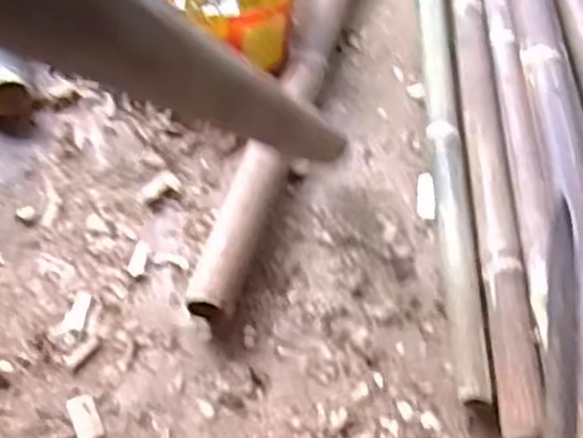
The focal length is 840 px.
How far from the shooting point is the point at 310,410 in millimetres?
726

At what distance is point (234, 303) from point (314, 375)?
0.310 ft

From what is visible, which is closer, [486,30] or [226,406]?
[226,406]

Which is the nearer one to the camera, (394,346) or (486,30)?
(394,346)

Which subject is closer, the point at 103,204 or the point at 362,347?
the point at 362,347

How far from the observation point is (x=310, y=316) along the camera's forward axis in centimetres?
77.7

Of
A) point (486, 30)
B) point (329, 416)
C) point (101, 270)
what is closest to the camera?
point (329, 416)

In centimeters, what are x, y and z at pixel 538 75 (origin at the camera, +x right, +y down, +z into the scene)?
(25.1, -14.6, 85.0)

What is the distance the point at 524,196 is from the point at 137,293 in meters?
0.380

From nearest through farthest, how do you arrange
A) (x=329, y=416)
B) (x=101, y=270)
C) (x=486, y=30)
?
1. (x=329, y=416)
2. (x=101, y=270)
3. (x=486, y=30)

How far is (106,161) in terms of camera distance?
2.864ft

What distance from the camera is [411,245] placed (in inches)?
32.40

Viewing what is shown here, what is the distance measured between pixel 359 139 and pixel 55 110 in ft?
1.080

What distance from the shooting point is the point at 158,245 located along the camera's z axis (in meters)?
0.815

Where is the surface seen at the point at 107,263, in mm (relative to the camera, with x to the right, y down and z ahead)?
(-176, 43, 806)

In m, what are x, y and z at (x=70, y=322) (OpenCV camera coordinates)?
(-0.201, 0.094, 0.767)

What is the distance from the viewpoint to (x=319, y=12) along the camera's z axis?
3.090 feet

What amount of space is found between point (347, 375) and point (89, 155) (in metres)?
0.357

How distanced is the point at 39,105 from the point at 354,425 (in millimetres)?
473

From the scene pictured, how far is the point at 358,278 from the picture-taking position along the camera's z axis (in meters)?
0.803

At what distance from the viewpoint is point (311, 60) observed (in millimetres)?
902

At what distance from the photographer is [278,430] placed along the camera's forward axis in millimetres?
717

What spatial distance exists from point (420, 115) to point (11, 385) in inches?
19.58
